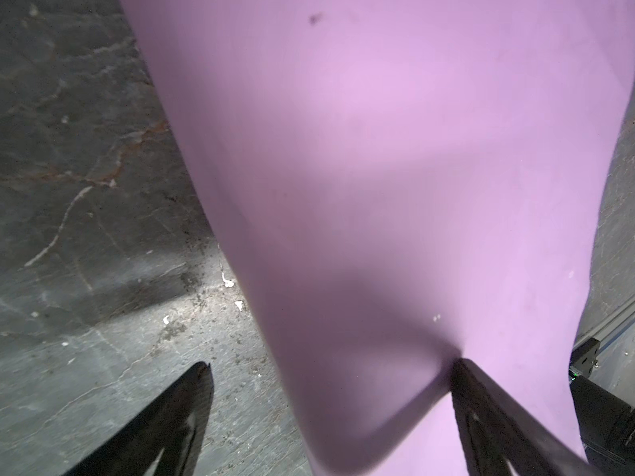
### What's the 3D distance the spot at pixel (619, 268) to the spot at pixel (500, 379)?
41.9 centimetres

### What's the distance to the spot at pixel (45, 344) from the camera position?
10.7 centimetres

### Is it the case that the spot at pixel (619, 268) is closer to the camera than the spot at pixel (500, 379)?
nope

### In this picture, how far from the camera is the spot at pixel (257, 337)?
14.3 centimetres

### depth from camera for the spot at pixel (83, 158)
9.5 centimetres

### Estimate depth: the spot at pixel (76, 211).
9.8 centimetres

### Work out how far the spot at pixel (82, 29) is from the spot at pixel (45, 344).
10.4 centimetres

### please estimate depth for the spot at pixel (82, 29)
8.5 centimetres

